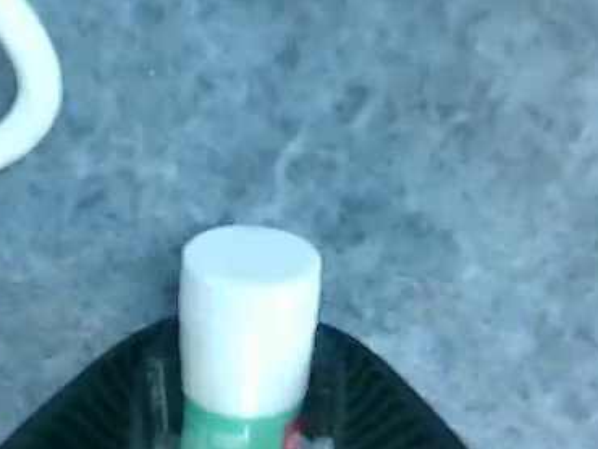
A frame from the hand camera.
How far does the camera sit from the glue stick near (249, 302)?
107mm
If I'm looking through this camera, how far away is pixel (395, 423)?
102mm
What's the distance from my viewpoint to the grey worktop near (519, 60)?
105mm
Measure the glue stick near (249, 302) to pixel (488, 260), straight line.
40mm
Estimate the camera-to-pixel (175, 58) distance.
105mm
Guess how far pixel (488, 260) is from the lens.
118mm
